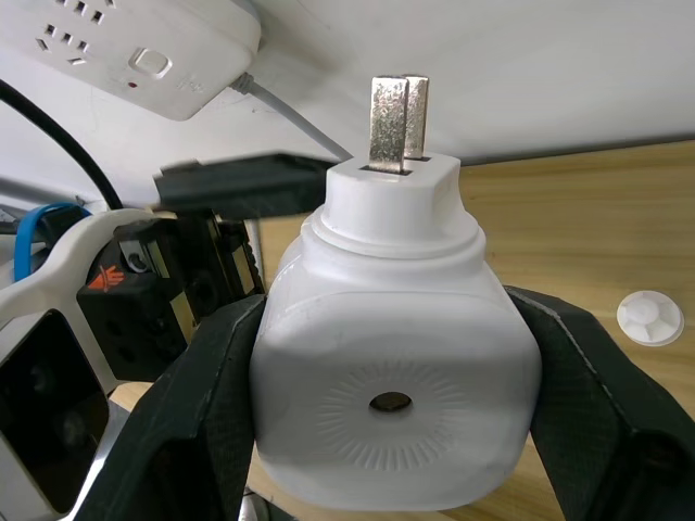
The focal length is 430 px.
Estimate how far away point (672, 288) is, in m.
0.217
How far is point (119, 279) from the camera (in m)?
0.123
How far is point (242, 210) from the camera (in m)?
0.112
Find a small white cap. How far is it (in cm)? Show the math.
Pixel: (649, 317)
Edge pixels: (650, 291), (650, 345)
Apparent span = 345 - 291 = 54 px
True span ≈ 2.8 cm
Distance from the camera = focal length × true span / apparent span = 430 × 2.8 / 54 = 22.3 cm
